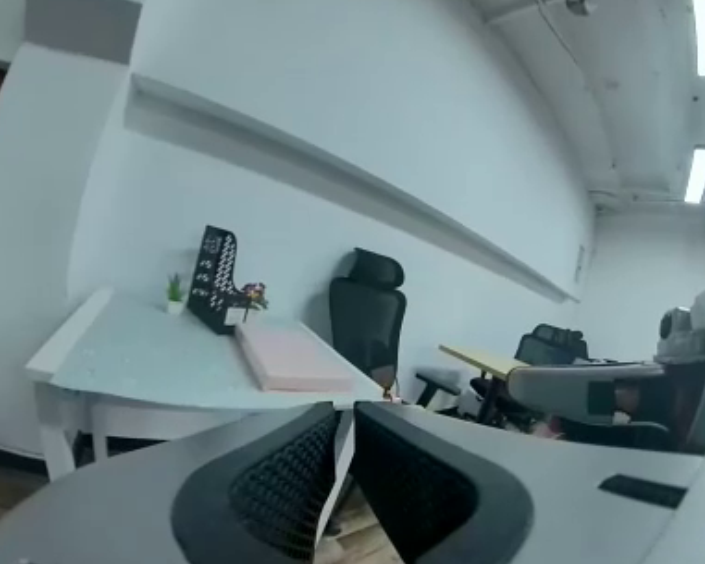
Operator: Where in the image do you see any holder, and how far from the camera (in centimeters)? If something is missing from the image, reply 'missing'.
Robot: x=213, y=278, 89 cm
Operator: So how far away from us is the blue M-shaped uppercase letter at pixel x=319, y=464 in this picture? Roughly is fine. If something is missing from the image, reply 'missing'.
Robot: missing
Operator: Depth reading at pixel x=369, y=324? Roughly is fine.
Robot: 136 cm
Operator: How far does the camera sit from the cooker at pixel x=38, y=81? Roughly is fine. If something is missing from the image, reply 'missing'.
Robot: missing
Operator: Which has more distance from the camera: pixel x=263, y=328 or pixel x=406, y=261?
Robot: Pixel x=406, y=261
